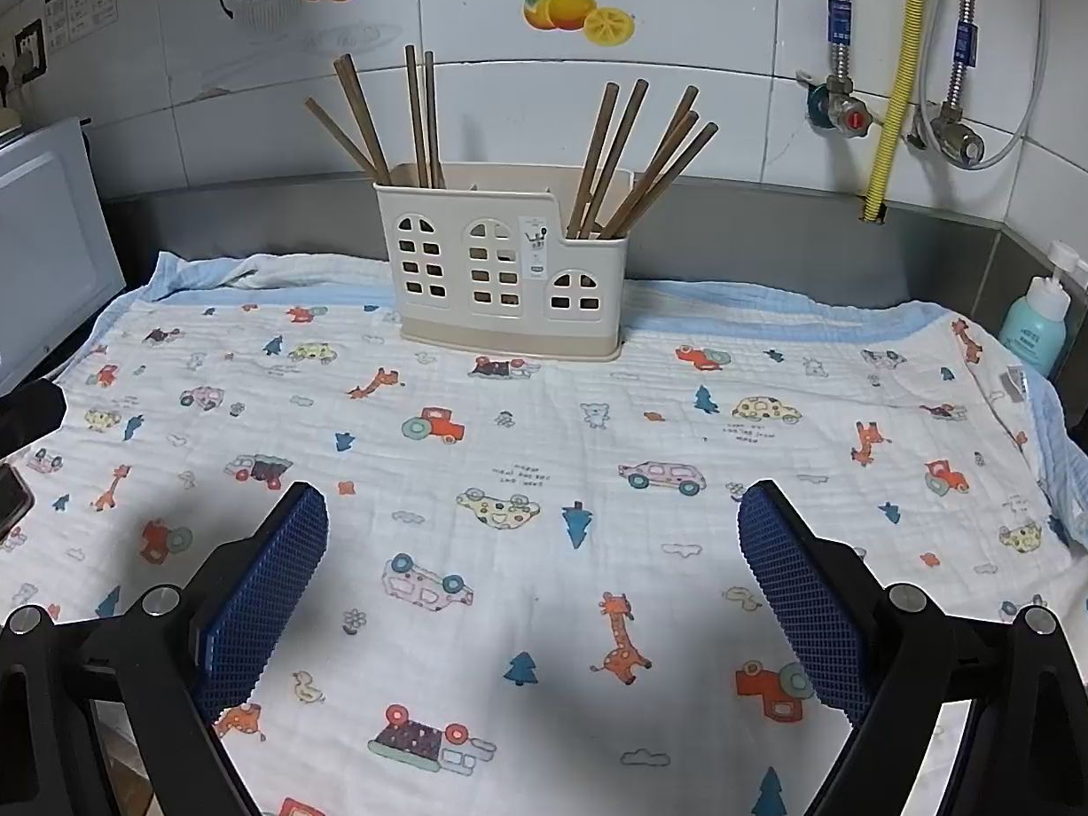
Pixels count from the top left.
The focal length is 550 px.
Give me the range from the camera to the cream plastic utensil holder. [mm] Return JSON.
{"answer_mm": 418}
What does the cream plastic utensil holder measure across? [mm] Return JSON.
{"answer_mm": 189}
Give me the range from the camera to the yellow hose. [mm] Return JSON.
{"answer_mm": 434}
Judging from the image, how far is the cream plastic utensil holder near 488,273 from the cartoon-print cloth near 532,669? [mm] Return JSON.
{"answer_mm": 283}
